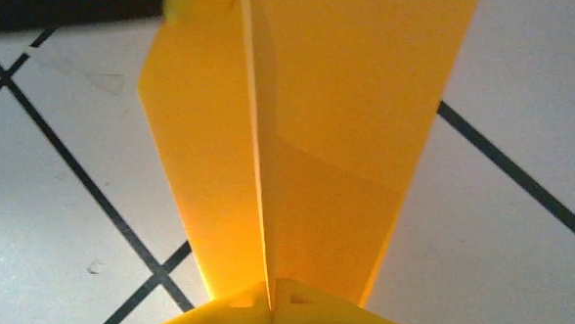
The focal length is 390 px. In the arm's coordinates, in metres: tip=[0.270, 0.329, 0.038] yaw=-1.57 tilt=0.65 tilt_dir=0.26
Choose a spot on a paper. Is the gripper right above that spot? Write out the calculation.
Paper: at (341, 67)
Spot straight below the gripper: (288, 284)
Gap right in the picture ≈ 0.020 m
Gap up in the picture ≈ 0.066 m
Picture right, in the arm's axes = (cos(yaw), sin(yaw)) = (cos(-1.57), sin(-1.57)) = (0.001, -1.000)
Picture up, in the arm's axes = (-sin(yaw), cos(yaw)) = (1.000, 0.001)
Move = gap right · picture right + gap up · picture up = 0.020 · (0.001, -1.000) + 0.066 · (1.000, 0.001) = (0.066, -0.020) m
Target = tip + move = (0.270, 0.329) + (0.066, -0.020) = (0.336, 0.309) m
Length of the move = √(0.066² + (-0.020)²) = 0.069 m
Lined up (within 0.02 m)? 0.069 ≥ 0.02, so no
